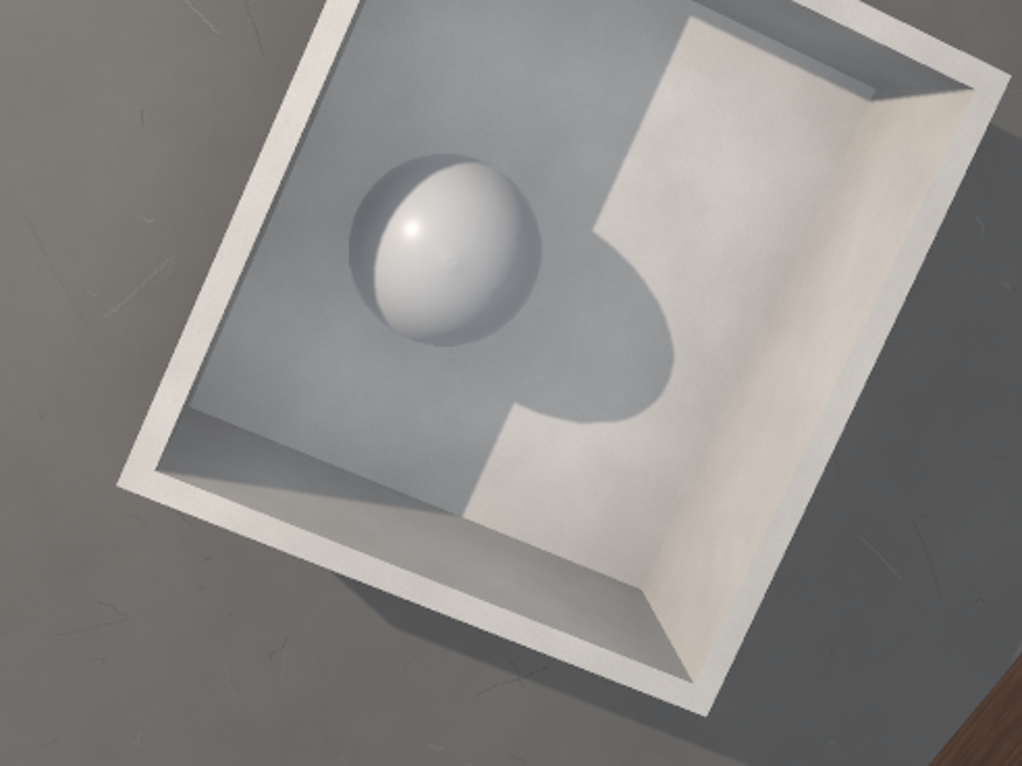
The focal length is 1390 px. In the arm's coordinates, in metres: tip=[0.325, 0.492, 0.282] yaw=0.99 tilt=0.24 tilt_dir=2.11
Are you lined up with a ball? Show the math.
Ball: pixel (445, 250)
Where the gripper would land: (413, 240)
Gap right in the image: about 0.008 m
Gap up in the image: about -0.003 m
Image right, in the arm's axes = (cos(yaw), sin(yaw)) = (cos(0.99), sin(0.99)) = (0.549, 0.836)
Image up, in the arm's axes = (-sin(yaw), cos(yaw)) = (-0.836, 0.549)
Move = gap right * image right + gap up * image up = 0.008 * (0.549, 0.836) + (-0.003) * (-0.836, 0.549) = (0.007, 0.005) m
Target = tip + move = (0.325, 0.492) + (0.007, 0.005) = (0.332, 0.497) m
Distance to move = sqrt(0.007^2 + 0.005^2) = 0.009 m
Lined up (within 0.02 m)? 0.009 < 0.02, so yes
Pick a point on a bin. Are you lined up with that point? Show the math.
Bin: pixel (659, 308)
Where the gripper would land: (413, 240)
Gap right in the image: about 0.079 m
Gap up in the image: about -0.033 m
Image right, in the arm's axes = (cos(yaw), sin(yaw)) = (cos(0.99), sin(0.99)) = (0.549, 0.836)
Image up, in the arm's axes = (-sin(yaw), cos(yaw)) = (-0.836, 0.549)
Move = gap right * image right + gap up * image up = 0.079 * (0.549, 0.836) + (-0.033) * (-0.836, 0.549) = (0.071, 0.048) m
Target = tip + move = (0.325, 0.492) + (0.071, 0.048) = (0.396, 0.540) m
Distance to move = sqrt(0.071^2 + 0.048^2) = 0.086 m
Lined up (within 0.02 m)? 0.086 >= 0.02, so no
